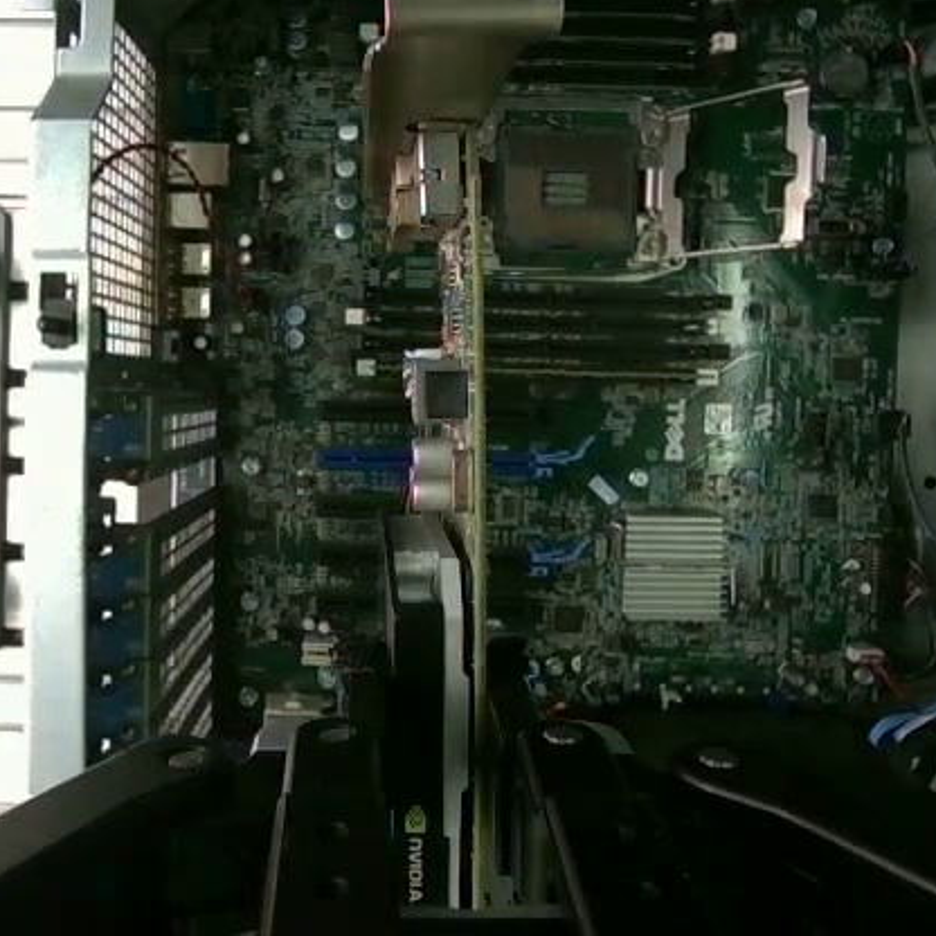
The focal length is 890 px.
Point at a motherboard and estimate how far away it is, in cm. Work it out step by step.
Location: (687, 529)
Endpoints: (201, 356), (893, 340)
Size in pixels = √((893 − 201)² + (356 − 340)²) = 692 px
Physical size ≈ 29.4 cm
Depth = focal length × physical size ÷ size in pixels = 890 × 29.4 ÷ 692 = 37.8 cm
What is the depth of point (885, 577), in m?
0.38
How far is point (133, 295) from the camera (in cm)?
32.0
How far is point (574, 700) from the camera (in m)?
0.38
